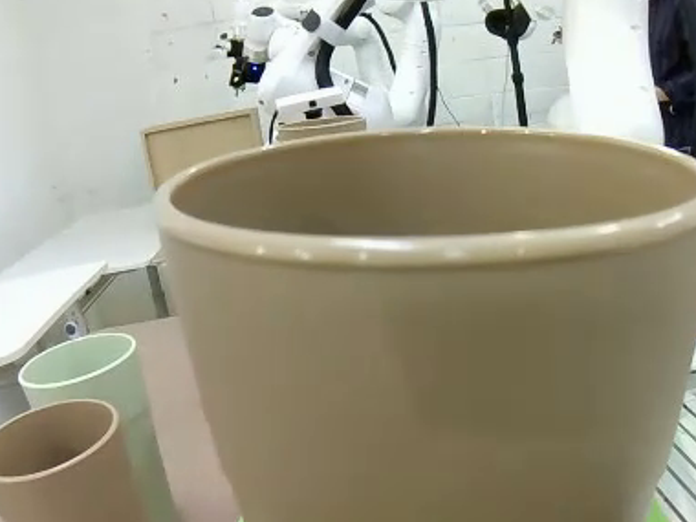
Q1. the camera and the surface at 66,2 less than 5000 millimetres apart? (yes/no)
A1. Yes

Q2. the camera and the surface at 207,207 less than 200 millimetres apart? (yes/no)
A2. Yes

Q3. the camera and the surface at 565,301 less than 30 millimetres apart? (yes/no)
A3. No

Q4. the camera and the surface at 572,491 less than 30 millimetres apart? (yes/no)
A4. No

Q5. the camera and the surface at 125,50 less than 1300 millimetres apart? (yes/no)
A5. No

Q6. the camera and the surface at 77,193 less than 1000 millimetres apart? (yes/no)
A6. No

